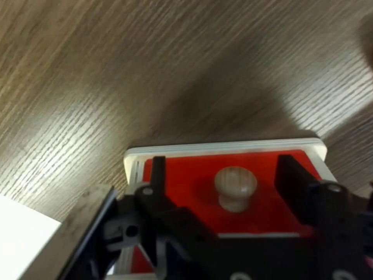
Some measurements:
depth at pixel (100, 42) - 17 cm.
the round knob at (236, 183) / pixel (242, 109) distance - 6 cm.
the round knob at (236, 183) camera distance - 17 cm.
